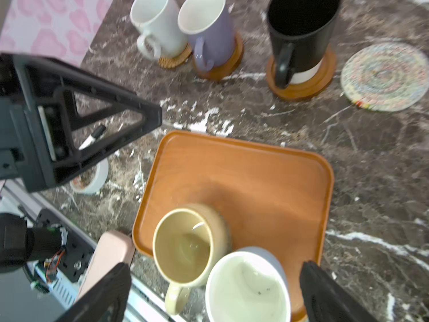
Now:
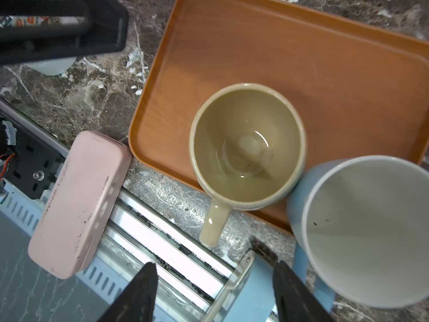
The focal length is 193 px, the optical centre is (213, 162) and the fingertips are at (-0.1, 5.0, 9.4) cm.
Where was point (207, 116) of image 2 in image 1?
[163, 227]
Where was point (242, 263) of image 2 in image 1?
out of view
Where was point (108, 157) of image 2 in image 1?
[118, 249]
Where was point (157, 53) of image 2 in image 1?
[150, 174]
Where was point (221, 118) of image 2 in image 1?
[173, 227]
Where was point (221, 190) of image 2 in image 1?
[173, 275]
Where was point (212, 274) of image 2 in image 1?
out of view
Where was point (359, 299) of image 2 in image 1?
out of view
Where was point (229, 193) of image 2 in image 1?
[177, 277]
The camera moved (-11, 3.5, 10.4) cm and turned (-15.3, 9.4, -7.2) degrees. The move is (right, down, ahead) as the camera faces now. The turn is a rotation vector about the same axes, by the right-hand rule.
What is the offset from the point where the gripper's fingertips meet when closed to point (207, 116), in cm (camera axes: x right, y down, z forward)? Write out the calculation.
In image 1: (163, 227)
Lens distortion: small
With the camera's turn undone = (163, 227) rotated by (15.3, -9.4, 7.2) degrees = (126, 167)
Parallax in x = 126 - 207 = -81 px
Pixels from centre = 126 - 213 = -87 px
Depth = (focal length * move right - pixels from centre * move ahead) / parallax = (193 * (-11) - (-87) * 10.4) / (-81) = (-2123 - (-904.8)) / (-81) = -1218.2 / (-81) = 15.0 cm
Right of the camera ~ -0.4 cm
Down from the camera ~ -3.3 cm
From the fingertips = (right, down, depth) - fingertips = (-0.4, -3.3, 15.0) - (-0.1, 5.0, 9.4) = (-0.3, -8.3, 5.6) cm
Between the fingers? no
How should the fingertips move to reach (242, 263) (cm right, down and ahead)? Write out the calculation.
In image 1: out of view, so can't triangulate
Estimated depth ~ 21.6 cm
Right of the camera ~ 3.2 cm
Down from the camera ~ 10.6 cm
From the fingertips = (right, down, depth) - fingertips = (3.2, 10.6, 21.6) - (-0.1, 5.0, 9.4) = (3.3, 5.6, 12.2) cm
Between the fingers? no
